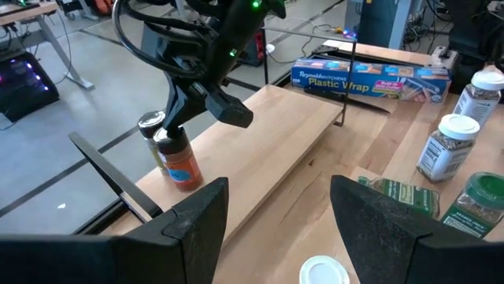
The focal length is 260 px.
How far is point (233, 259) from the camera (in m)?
0.362
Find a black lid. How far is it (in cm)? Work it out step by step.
Location: (151, 119)
Edge pixels: (142, 132), (160, 111)
Size in the image = sqrt((160 - 142)^2 + (132 - 111)^2) = 28 px
True size: about 4.3 cm
Distance from the camera = focal length * true size / size in the image = 260 * 4.3 / 28 = 39.9 cm
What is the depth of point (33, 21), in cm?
229.8
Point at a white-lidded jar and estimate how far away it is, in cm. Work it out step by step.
Location: (450, 141)
Edge pixels: (428, 178), (466, 116)
Size in the image = sqrt((466 - 428)^2 + (178 - 116)^2) = 73 px
True size: about 11.0 cm
Distance from the camera = focal length * true size / size in the image = 260 * 11.0 / 73 = 39.2 cm
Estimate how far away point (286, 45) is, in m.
2.910
